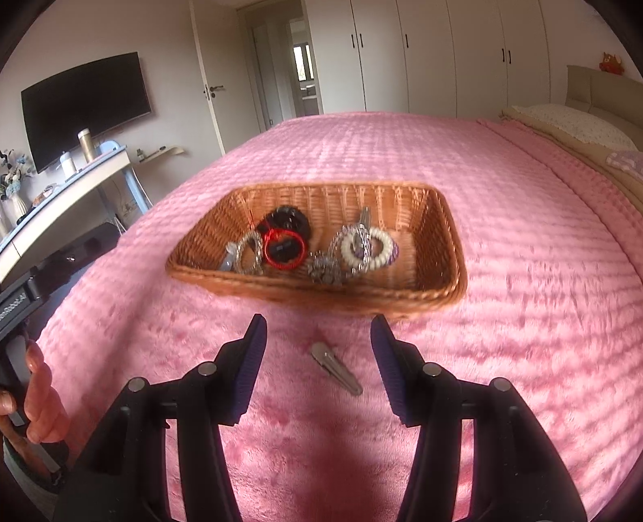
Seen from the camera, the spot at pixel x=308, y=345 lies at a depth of 8.3 in.
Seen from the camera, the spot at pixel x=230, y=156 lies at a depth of 31.1 in.
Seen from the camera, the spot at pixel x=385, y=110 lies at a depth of 68.3 in.
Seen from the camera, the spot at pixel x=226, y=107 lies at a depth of 79.1 in.
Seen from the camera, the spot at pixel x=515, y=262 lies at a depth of 9.7 in.
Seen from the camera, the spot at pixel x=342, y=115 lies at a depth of 45.8 in.
